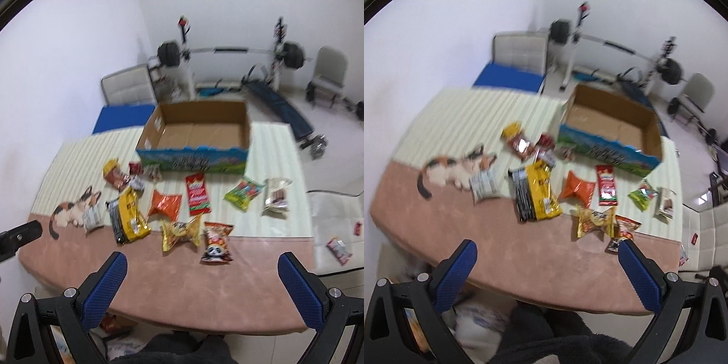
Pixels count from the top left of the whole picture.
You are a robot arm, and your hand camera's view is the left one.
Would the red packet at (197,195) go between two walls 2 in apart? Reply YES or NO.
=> NO.
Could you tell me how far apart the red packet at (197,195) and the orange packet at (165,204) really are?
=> 4.1 in.
